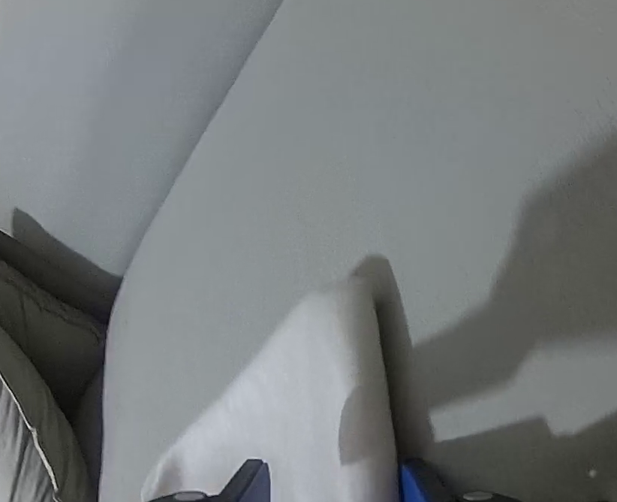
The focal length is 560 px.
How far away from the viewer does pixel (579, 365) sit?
Roughly 105 millimeters from the viewpoint.
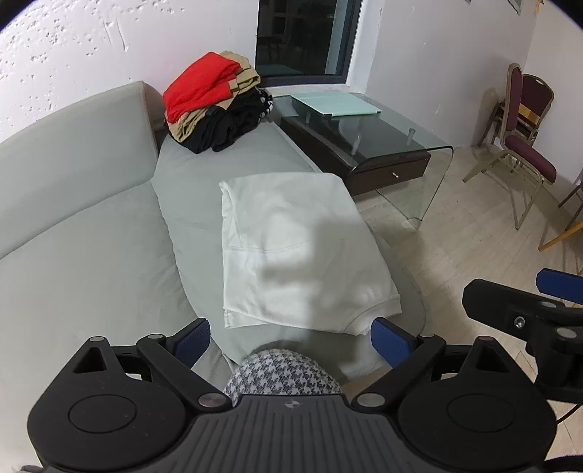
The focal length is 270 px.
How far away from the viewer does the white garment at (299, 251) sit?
Roughly 358 millimeters from the viewpoint.
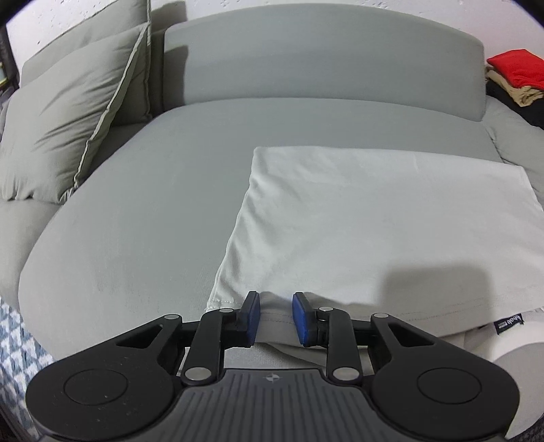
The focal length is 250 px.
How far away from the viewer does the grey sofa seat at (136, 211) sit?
Roughly 265 millimeters from the viewpoint.
